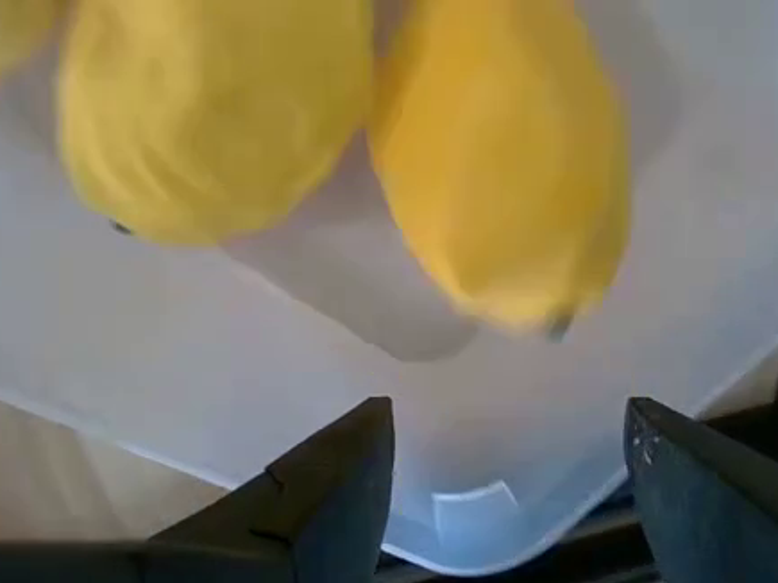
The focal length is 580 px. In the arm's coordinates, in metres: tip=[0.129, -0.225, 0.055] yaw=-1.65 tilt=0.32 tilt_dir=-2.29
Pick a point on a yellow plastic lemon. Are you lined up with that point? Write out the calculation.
Yellow plastic lemon: at (215, 88)
Spot straight below the gripper: (438, 277)
Offset right in the image: about -0.043 m
Offset up in the image: about 0.060 m
Image right, in the arm's axes = (cos(yaw), sin(yaw)) = (cos(-1.65), sin(-1.65)) = (-0.079, -0.997)
Image up, in the arm's axes = (-sin(yaw), cos(yaw)) = (0.997, -0.079)
Move = offset right * image right + offset up * image up = -0.043 * (-0.079, -0.997) + 0.060 * (0.997, -0.079) = (0.063, 0.038) m
Goal = tip + move = (0.129, -0.225) + (0.063, 0.038) = (0.192, -0.187) m
Length of the move = sqrt(0.063^2 + 0.038^2) = 0.074 m
Lined up (within 0.02 m)? 0.074 >= 0.02, so no
